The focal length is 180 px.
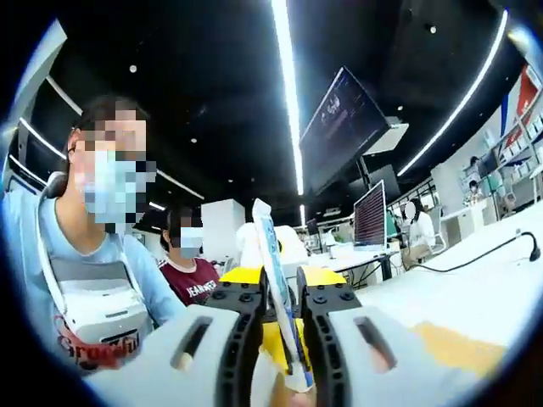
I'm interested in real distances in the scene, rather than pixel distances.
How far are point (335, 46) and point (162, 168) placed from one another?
13.344 ft

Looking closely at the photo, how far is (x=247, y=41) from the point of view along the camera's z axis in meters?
1.534

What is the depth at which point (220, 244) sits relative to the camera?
452.0 centimetres

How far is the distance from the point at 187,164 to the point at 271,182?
2.220 m

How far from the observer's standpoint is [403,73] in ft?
5.971

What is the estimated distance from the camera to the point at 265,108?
100.85 inches

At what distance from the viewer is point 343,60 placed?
181.0 cm

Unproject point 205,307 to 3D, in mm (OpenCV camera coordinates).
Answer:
(-31, 49, 58)

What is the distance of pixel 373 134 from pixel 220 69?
7.031 feet

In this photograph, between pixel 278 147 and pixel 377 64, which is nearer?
pixel 377 64

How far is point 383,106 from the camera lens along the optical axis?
2545 mm

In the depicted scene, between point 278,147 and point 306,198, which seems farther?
point 306,198

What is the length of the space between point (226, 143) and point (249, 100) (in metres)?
1.097

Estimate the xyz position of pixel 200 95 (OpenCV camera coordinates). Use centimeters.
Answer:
(-113.1, -134.3, 214.0)

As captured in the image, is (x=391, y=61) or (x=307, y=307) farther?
(x=391, y=61)

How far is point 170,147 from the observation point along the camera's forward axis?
2.968 m

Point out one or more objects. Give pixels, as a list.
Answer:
- tube (271, 254)
- board (450, 343)

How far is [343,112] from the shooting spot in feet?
2.255
